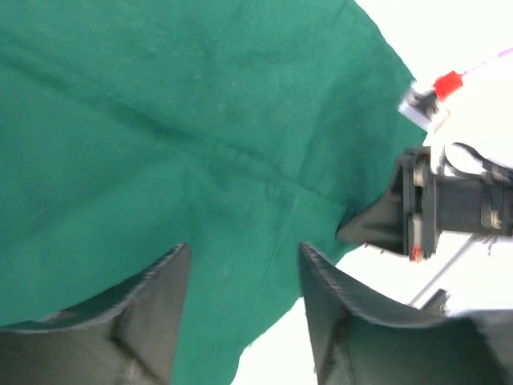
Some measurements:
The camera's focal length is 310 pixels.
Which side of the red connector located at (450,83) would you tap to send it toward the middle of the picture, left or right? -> right
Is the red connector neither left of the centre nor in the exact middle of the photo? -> yes
